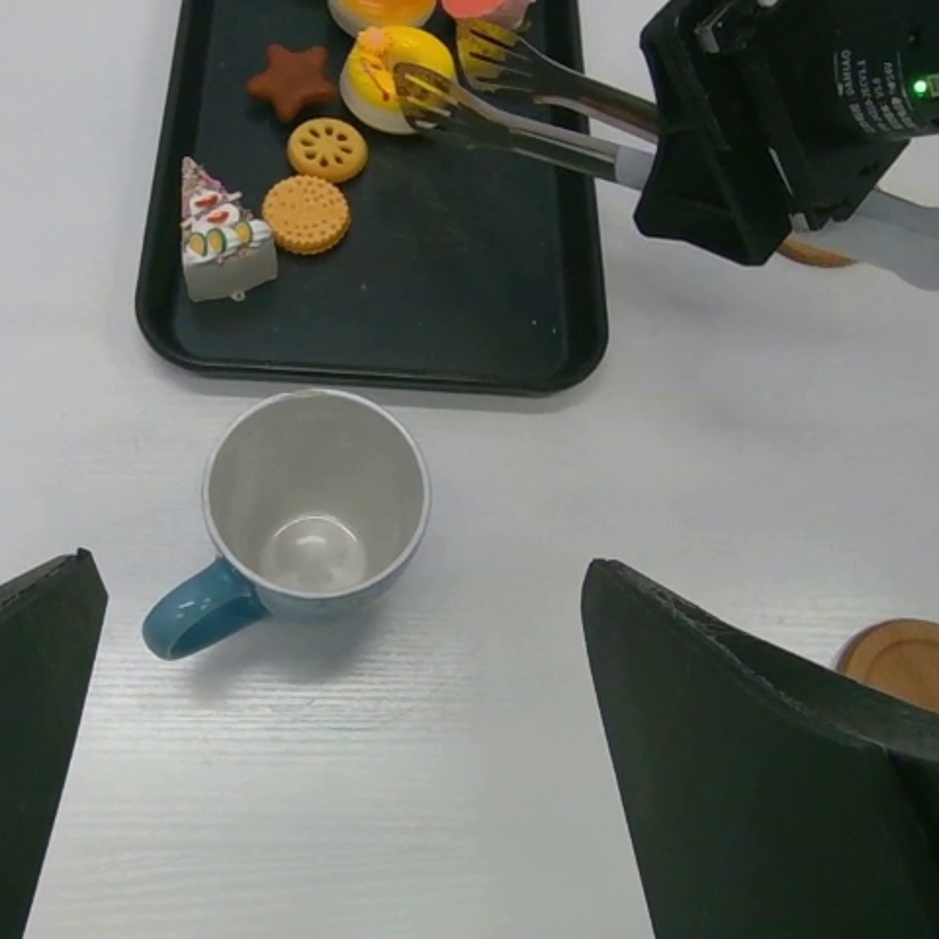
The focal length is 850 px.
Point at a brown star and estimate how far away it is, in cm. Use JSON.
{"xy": [294, 79], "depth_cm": 48.7}
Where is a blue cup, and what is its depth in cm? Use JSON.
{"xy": [313, 497], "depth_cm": 38.2}
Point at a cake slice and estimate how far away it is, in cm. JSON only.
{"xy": [216, 255], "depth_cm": 41.7}
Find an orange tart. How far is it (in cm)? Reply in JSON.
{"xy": [382, 81], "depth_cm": 47.6}
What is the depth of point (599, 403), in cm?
44.6
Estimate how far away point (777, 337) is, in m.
0.470
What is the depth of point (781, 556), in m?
0.423
